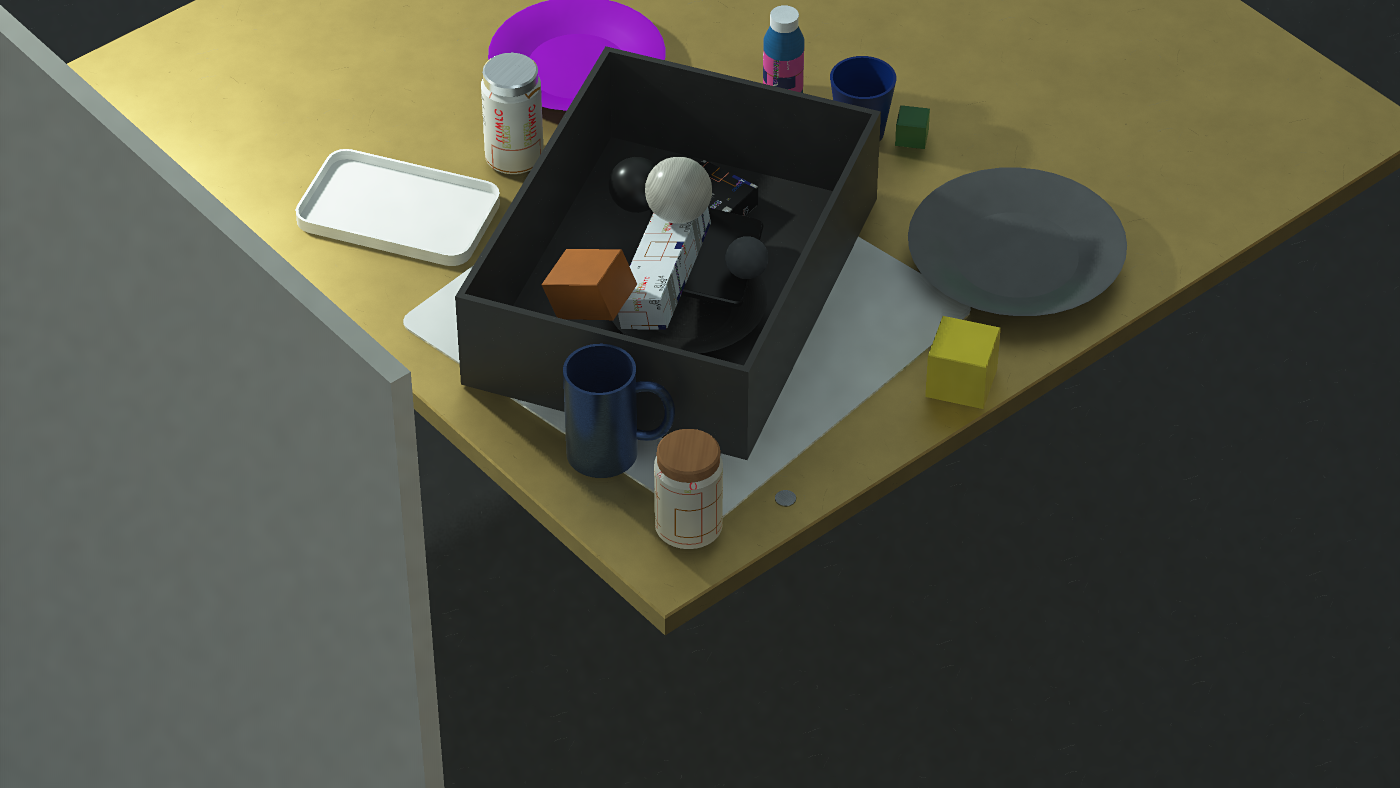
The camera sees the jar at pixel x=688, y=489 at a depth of 11.0 ft.
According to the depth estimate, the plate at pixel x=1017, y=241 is 12.2 ft from the camera.
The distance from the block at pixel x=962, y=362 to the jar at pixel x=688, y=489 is 1.1 ft.
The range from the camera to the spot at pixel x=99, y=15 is 17.7 ft.
